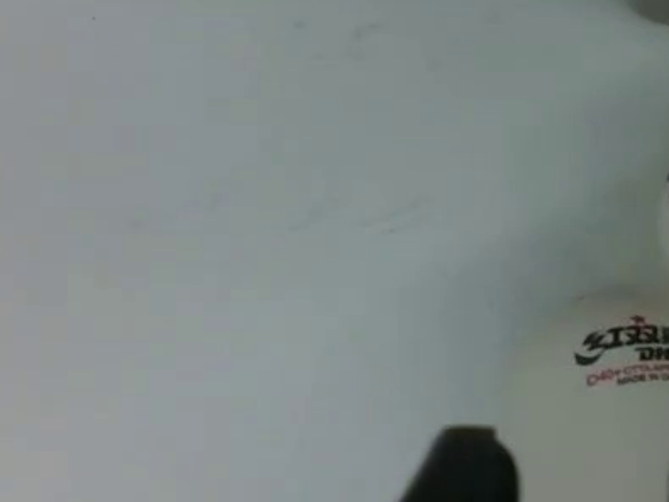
Checking the spot at (588,433) against the spot at (419,356), the farther from the camera turns out to be the spot at (419,356).
In camera coordinates, the spot at (55,246) has a depth of 11.5 in.
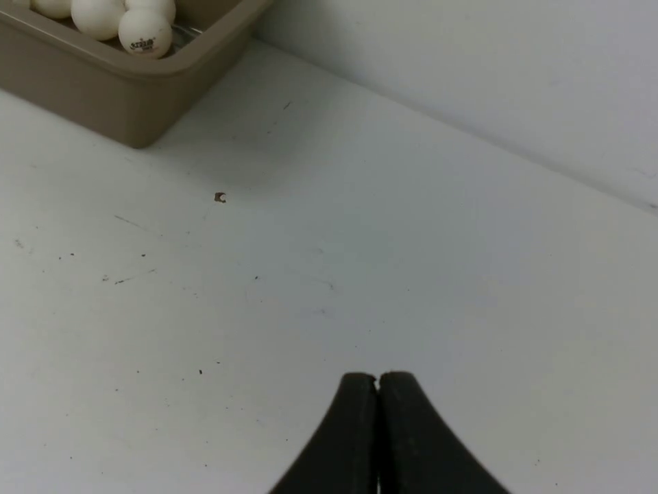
Checking the spot at (479,192) against the spot at (30,145), the farther from the camera turns out to be the spot at (479,192).
In camera coordinates, the spot at (529,348) has a depth of 16.5 in.
